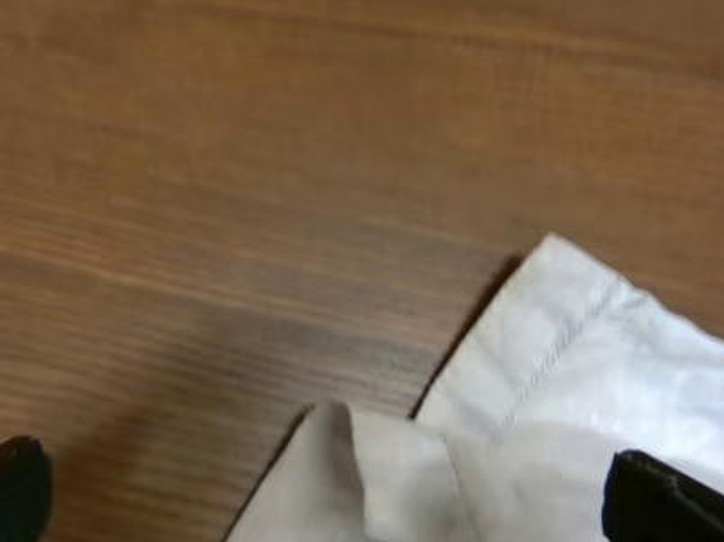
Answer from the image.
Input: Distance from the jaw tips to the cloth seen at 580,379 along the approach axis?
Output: Around 9.5 cm
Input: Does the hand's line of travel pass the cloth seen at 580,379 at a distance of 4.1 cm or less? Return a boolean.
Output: False
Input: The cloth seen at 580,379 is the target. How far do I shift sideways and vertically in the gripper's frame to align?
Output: 8.7 cm to the right, 5.3 cm down
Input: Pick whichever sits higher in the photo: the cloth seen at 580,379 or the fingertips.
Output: The cloth seen at 580,379
